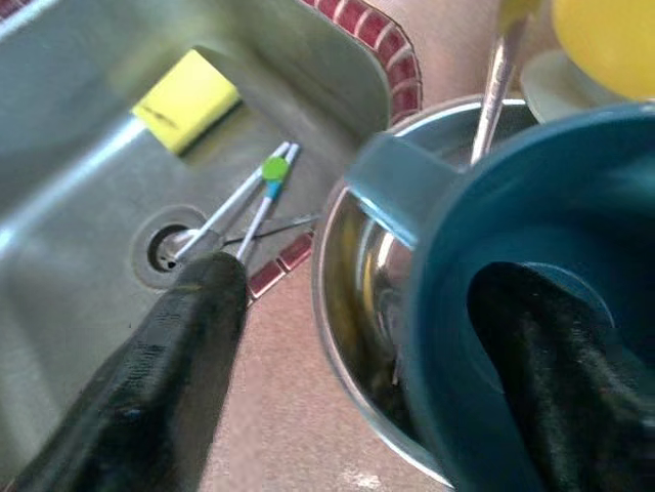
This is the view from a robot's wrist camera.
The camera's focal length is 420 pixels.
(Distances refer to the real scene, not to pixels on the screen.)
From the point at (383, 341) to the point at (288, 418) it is 56 mm.
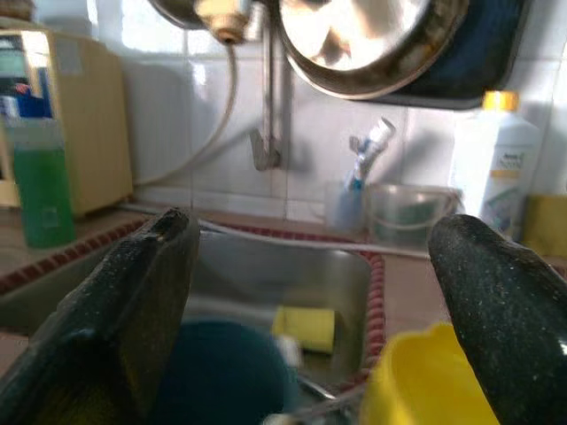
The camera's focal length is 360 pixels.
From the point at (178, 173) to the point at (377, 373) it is 589 mm.
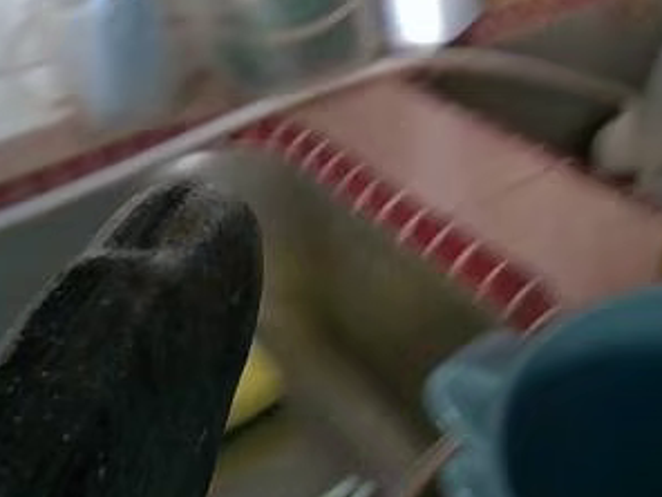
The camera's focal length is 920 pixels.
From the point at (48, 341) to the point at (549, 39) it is 585 mm.
